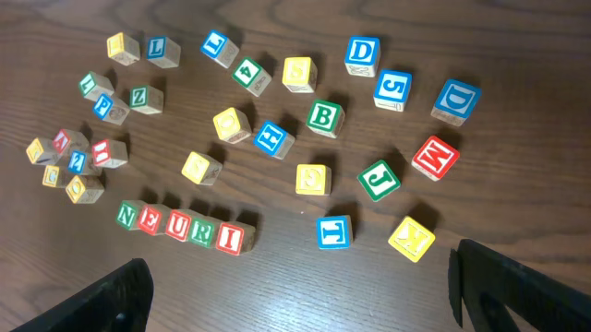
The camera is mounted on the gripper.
Say the move that gets the fingers lined up with the blue cube at (392, 88). Round it.
right by 10 cm / up by 2 cm
How far forward must the end effector still travel before its fingertips come level with the yellow cube at (411, 240)? Round it.
14 cm
Forward gap along the gripper's axis between gripper tips and the blue cube at (392, 88)? Round it.
22 cm
Work out how far the gripper fingertips are from the green cube at (325, 121). Round it.
23 cm
